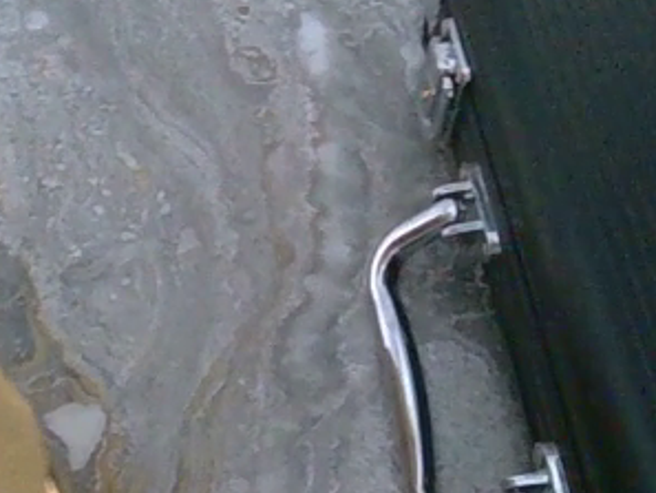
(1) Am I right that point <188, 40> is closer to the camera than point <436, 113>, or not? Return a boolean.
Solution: false
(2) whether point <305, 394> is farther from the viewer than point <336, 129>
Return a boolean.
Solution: false
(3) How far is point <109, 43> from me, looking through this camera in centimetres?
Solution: 34.7 cm
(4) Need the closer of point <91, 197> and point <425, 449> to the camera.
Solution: point <425, 449>
